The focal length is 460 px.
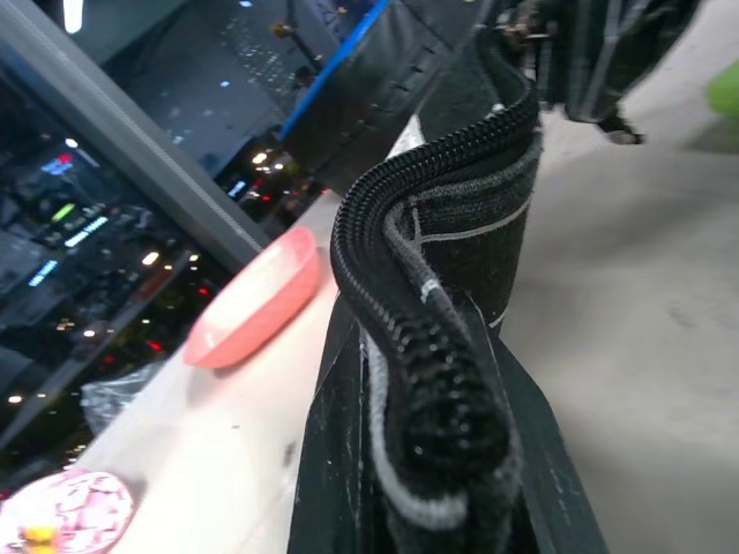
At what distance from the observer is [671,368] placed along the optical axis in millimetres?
119

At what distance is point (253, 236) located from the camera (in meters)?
0.777

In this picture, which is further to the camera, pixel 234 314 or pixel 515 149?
pixel 234 314

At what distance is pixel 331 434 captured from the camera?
0.064m

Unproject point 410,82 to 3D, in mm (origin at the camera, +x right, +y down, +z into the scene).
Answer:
(32, -153, 349)

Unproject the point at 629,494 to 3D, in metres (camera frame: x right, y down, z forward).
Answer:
(0.059, 0.049, 0.102)

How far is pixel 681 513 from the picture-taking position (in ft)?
0.306

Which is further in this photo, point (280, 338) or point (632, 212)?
point (280, 338)

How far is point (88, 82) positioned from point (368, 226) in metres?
0.763

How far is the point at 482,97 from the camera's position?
0.338 ft

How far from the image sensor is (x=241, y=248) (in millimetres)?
803

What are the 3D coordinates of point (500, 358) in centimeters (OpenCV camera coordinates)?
(2.0, 1.2, 6.8)

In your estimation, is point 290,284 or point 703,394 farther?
point 290,284

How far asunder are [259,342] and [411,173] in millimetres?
301

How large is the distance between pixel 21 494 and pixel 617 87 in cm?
37.4

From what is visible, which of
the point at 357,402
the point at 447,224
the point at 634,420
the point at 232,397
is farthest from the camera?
the point at 232,397

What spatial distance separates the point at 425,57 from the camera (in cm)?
35.5

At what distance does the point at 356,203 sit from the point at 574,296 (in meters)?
0.118

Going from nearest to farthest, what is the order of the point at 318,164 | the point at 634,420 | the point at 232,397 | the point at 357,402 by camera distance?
the point at 357,402
the point at 634,420
the point at 232,397
the point at 318,164

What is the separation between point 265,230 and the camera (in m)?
0.778

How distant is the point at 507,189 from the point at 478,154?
11 mm

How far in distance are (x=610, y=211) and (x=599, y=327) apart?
0.207ft

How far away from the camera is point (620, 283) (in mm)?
153
